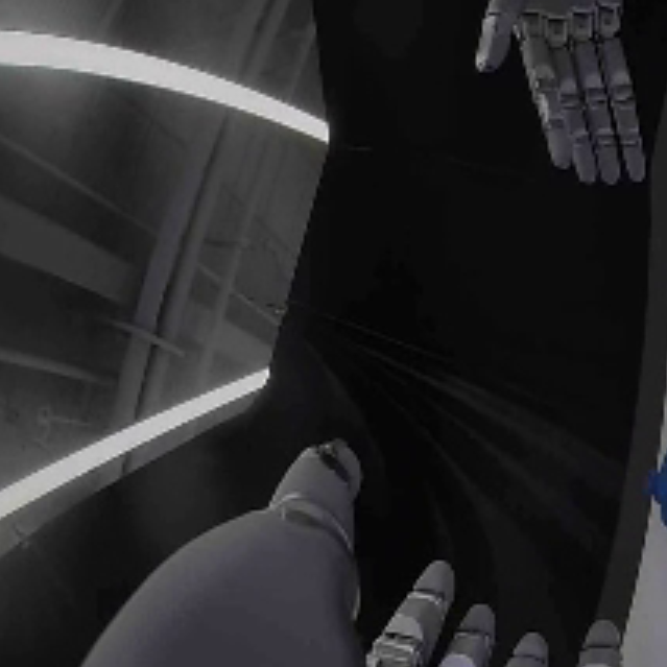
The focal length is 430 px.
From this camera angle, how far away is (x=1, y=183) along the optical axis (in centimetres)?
180.7

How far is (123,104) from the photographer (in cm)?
231.0

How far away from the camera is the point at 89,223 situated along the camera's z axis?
87.81 inches

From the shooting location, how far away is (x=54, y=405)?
208.8 centimetres

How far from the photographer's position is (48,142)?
2.003m
